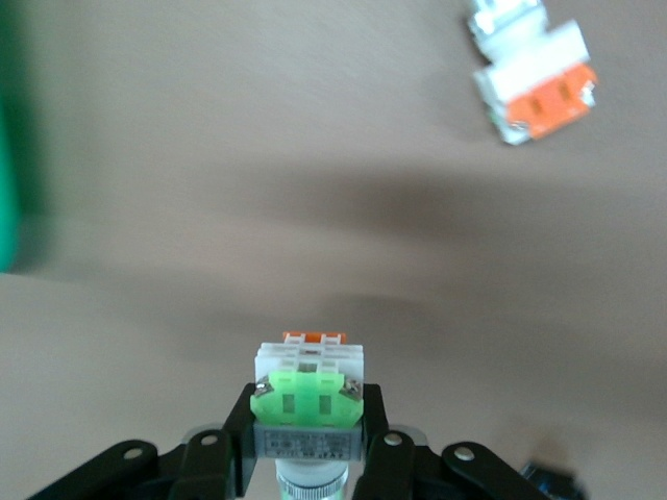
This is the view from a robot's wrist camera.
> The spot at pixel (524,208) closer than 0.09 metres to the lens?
no
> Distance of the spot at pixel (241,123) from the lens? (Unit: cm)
~20.8 centimetres
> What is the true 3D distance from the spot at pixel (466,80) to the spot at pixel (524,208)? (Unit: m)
~0.071 metres
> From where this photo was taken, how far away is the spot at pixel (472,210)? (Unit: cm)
~21.1 centimetres
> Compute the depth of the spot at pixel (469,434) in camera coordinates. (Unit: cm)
~26.1 centimetres
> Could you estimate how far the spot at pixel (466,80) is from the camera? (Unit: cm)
~19.1 centimetres
